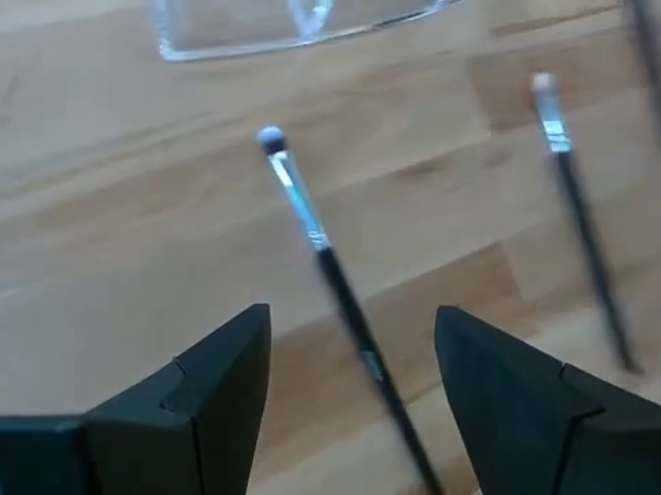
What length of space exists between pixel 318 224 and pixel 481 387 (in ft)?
0.33

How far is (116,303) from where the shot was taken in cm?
14.7

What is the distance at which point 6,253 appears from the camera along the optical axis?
0.14 metres

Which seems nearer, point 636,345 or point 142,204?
point 142,204

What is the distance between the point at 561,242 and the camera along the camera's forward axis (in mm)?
205

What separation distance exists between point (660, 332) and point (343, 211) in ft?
0.55

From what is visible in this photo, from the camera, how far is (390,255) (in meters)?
0.18

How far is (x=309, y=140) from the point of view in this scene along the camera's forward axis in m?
0.18

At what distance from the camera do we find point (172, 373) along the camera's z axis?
68mm

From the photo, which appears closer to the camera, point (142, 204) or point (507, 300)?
point (142, 204)

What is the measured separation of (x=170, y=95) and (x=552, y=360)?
149 millimetres

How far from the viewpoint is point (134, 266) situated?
15.0 centimetres

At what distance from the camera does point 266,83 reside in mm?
173

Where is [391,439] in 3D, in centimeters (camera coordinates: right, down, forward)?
(2.3, 7.3, 16.9)

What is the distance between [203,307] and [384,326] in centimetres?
6.9

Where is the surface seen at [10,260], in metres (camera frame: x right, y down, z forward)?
(-0.103, 0.004, 0.139)

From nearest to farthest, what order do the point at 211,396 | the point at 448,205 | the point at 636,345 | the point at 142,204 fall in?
the point at 211,396, the point at 142,204, the point at 448,205, the point at 636,345
